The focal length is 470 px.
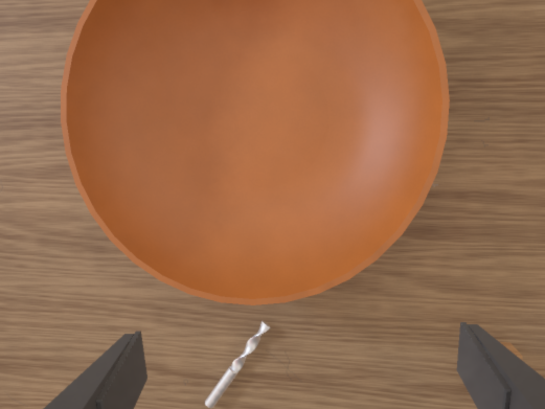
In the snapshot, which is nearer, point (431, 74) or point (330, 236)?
point (431, 74)

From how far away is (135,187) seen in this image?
25.2 centimetres

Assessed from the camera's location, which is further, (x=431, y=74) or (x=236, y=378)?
(x=236, y=378)

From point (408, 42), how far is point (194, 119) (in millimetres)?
119

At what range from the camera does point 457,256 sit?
0.248m

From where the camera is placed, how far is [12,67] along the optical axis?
279 mm

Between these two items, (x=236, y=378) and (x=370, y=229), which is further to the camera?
(x=236, y=378)

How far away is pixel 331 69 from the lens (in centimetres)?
24.6

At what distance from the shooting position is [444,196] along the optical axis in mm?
246

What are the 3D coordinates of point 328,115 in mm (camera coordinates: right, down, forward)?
(30, -47, 249)

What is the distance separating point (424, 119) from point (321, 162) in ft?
0.193

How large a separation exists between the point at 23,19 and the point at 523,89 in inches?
10.97

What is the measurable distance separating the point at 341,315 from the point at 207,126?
0.128 meters

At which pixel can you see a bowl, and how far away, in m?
(254,117), 0.255 m

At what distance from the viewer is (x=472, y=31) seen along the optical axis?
238 millimetres

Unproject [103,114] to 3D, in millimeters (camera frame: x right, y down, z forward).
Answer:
(-88, -47, 247)

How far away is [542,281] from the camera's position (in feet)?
0.794

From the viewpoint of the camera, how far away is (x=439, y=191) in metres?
0.247
